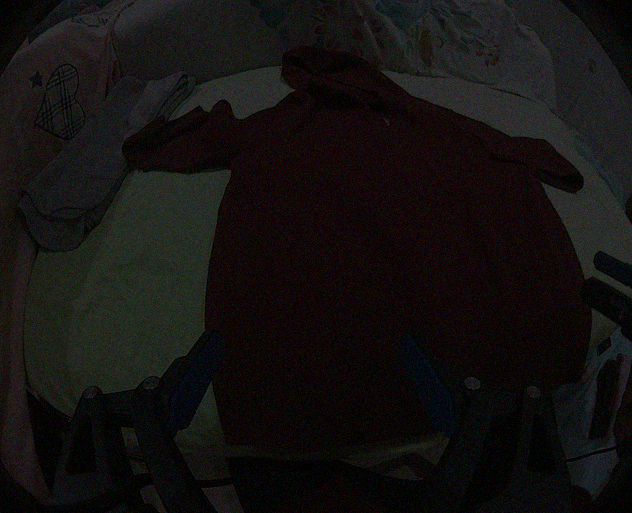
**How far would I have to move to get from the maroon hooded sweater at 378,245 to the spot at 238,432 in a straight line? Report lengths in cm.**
~18.8 centimetres

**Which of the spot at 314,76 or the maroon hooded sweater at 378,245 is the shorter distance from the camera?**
The maroon hooded sweater at 378,245

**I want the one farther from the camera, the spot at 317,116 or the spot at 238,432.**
The spot at 317,116

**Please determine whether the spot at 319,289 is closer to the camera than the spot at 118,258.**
Yes

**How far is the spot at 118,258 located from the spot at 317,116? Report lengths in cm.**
~35.2 centimetres

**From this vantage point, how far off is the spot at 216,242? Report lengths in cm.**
~21.3 centimetres

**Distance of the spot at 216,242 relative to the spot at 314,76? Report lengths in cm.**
~45.2 centimetres

